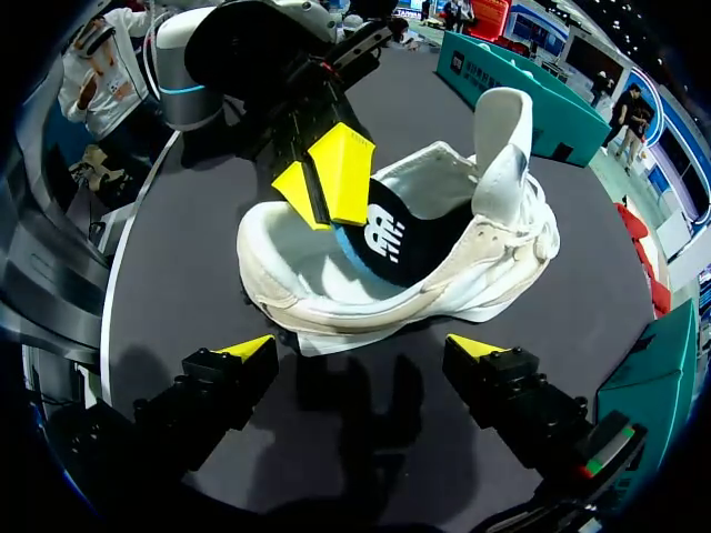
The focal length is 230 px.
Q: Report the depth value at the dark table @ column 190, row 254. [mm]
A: About 213 mm.
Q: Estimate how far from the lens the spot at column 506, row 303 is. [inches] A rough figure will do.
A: About 7 in.
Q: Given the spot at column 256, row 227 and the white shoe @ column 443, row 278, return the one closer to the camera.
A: The spot at column 256, row 227.
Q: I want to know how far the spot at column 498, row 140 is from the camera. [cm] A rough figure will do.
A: About 10 cm.
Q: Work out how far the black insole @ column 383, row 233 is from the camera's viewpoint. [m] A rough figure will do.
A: About 0.12 m.
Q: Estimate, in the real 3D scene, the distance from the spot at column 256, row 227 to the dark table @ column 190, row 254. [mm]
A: About 191 mm.
